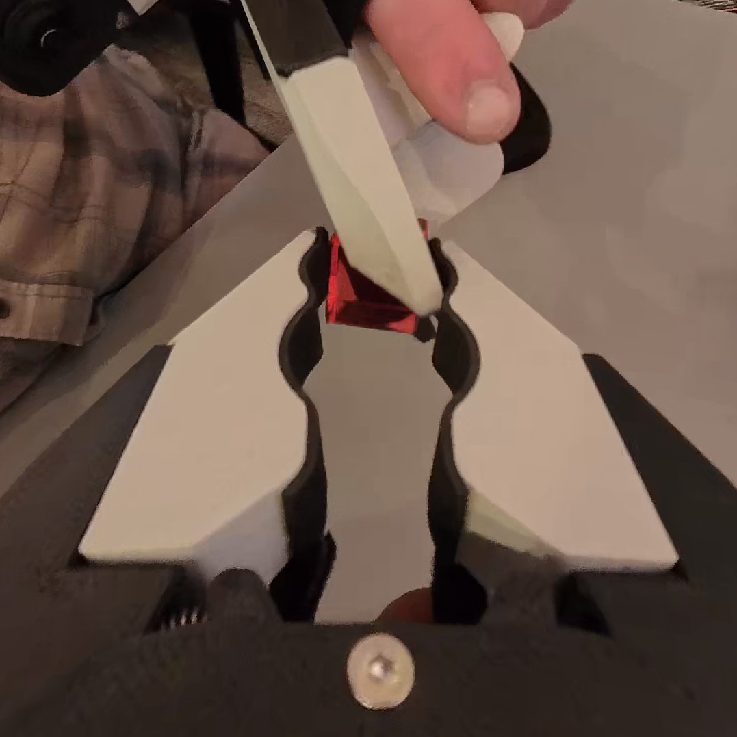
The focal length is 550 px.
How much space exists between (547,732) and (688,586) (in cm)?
2.5

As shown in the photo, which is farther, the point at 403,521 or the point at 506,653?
the point at 403,521

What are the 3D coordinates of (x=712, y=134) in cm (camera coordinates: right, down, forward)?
(25.6, -17.5, 38.2)

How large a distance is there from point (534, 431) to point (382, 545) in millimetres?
214

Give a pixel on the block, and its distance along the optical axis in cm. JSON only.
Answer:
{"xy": [365, 307], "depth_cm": 13.0}

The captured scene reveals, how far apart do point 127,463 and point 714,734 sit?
6.8cm

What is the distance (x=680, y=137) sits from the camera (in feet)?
1.26

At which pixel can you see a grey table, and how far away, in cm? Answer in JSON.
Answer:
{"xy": [681, 168], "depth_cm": 36.9}

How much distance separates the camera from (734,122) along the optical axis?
38.5cm

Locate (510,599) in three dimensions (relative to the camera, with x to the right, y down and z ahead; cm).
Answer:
(1.5, 2.4, 6.2)

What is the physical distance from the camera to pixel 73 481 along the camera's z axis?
74 millimetres

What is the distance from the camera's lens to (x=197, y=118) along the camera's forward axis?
48.2 centimetres

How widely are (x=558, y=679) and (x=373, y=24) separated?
12.0 cm

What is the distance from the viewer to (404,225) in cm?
10.9

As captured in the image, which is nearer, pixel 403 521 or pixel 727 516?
pixel 727 516

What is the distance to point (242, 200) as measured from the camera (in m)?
0.39

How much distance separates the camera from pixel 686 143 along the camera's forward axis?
380 mm

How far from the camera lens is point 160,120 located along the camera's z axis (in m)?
0.43
